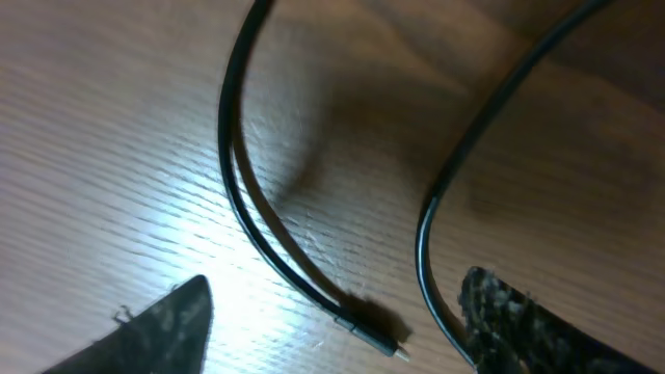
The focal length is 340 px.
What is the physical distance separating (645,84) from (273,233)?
132 millimetres

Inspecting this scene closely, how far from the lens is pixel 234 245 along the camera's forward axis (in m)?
0.127

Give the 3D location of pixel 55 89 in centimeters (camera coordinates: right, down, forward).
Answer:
(-9.5, -3.3, 11.5)

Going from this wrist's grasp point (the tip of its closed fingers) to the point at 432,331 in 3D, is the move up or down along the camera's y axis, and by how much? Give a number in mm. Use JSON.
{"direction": "down", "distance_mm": 23}

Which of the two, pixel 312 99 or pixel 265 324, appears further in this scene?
pixel 265 324

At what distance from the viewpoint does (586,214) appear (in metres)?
0.117

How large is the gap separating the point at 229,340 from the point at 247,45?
11.4cm

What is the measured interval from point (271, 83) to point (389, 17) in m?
0.043

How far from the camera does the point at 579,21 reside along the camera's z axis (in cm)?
10.2

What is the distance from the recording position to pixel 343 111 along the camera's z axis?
11.3 cm

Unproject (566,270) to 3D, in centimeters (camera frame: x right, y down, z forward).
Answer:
(8.7, 3.1, 12.3)

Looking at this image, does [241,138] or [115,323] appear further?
[115,323]

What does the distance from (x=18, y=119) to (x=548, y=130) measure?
0.183m

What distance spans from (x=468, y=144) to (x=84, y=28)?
0.133m

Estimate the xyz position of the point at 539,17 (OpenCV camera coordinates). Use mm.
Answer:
(64, -52, 102)

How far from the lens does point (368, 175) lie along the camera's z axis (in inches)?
4.63

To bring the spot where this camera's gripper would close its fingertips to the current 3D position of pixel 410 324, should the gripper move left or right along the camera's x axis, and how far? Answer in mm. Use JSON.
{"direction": "right", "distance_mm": 32}

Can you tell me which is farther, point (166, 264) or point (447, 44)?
point (166, 264)

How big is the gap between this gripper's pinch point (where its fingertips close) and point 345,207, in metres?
0.038

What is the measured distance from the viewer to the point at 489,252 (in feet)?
0.402

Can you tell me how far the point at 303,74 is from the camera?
11.0 centimetres

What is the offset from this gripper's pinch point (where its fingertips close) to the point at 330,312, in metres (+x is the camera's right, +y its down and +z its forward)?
(0.001, 0.014, 0.035)

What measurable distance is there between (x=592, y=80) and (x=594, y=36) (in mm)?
13

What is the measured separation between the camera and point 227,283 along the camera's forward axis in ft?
0.431

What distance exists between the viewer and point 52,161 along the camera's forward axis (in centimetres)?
12.2
